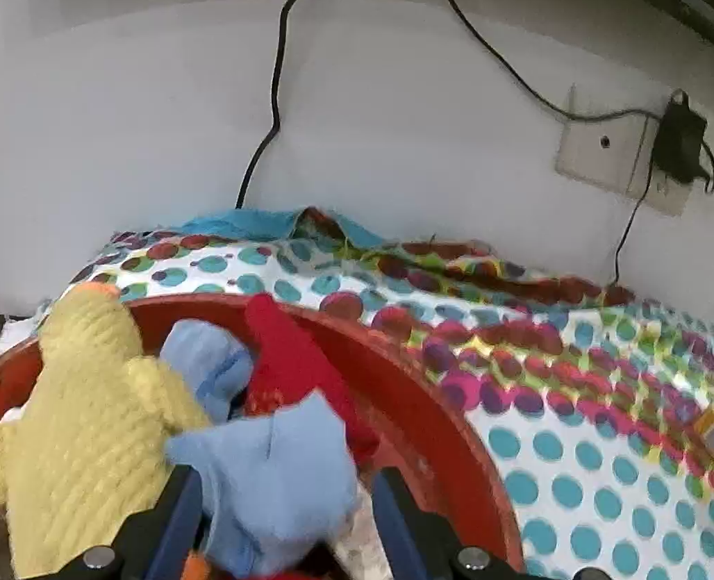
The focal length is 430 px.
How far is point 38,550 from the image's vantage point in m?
0.103

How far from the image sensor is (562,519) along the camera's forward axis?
0.216m

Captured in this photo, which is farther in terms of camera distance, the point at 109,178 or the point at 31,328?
the point at 31,328

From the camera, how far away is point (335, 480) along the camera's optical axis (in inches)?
6.02

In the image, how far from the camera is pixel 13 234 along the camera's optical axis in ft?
1.429

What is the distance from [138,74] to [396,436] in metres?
0.391

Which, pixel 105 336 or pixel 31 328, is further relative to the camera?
pixel 31 328

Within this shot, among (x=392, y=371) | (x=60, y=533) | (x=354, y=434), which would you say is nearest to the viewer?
(x=60, y=533)

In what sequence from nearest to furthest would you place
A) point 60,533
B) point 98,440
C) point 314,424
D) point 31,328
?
point 60,533 → point 98,440 → point 314,424 → point 31,328

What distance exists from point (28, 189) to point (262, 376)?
0.431 meters

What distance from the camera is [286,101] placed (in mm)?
361

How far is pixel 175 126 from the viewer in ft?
1.218

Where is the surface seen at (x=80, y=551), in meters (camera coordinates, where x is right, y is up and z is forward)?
(-0.094, -0.089, 0.104)

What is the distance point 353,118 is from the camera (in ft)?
1.207

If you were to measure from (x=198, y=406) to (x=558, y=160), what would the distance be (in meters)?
0.379

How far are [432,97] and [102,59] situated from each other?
0.315 metres

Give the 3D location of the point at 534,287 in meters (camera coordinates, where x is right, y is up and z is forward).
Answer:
(0.176, 0.008, 0.399)

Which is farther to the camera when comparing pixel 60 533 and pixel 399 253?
pixel 399 253

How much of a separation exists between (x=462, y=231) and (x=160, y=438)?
35.1 cm

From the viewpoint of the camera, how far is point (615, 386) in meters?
0.319

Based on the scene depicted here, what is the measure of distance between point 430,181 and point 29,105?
1.439ft

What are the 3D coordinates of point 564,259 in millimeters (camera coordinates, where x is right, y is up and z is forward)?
(229, 41, 431)

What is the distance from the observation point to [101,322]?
0.197 m
